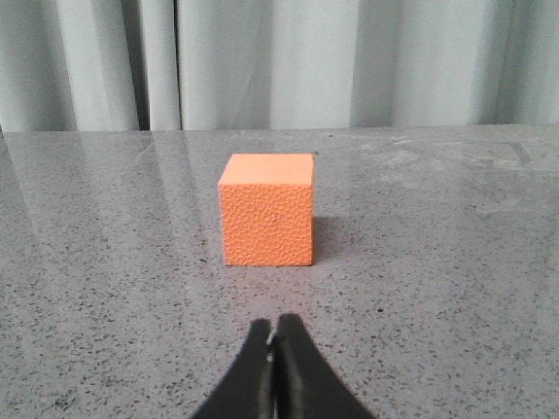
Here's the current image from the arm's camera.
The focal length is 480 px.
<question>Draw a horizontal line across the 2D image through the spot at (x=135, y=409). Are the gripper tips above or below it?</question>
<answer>above</answer>
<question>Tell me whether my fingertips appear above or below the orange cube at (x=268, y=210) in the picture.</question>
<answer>below</answer>
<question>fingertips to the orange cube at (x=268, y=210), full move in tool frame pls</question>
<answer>0.8 cm to the left, then 2.9 cm down, then 18.9 cm forward</answer>
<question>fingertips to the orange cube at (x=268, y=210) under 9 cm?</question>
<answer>no</answer>
